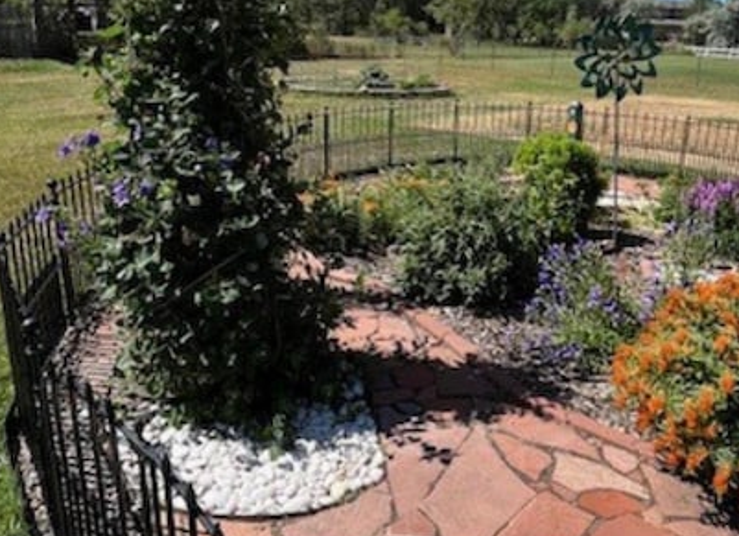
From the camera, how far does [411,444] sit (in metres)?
3.29

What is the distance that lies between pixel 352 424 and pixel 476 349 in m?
1.12

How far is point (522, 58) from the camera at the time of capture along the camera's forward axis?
3645 centimetres

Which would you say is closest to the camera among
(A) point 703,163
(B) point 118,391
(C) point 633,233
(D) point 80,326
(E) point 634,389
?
(E) point 634,389

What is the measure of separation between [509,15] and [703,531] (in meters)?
43.3

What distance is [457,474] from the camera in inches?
120

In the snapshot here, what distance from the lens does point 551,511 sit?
9.16ft

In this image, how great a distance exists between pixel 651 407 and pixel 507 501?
0.70 m

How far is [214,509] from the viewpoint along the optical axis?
115 inches

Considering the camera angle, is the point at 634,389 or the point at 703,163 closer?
the point at 634,389

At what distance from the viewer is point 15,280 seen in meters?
4.48

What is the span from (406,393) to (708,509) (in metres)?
1.57

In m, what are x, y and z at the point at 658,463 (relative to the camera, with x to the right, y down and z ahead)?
(1.30, 0.88, 3.06)

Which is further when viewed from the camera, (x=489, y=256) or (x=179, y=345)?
(x=489, y=256)

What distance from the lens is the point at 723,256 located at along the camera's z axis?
5574 mm

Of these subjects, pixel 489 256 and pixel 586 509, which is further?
pixel 489 256

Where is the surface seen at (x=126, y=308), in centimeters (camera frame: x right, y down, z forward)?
(-108, 18, 332)

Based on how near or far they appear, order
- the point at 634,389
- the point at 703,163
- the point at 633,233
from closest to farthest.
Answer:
the point at 634,389, the point at 633,233, the point at 703,163

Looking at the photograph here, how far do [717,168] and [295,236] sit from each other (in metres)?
8.32

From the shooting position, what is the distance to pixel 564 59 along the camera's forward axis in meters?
36.8

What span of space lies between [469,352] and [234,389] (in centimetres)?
145

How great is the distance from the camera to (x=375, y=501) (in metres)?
2.90

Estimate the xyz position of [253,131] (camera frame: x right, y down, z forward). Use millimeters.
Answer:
(-518, -622, 3253)
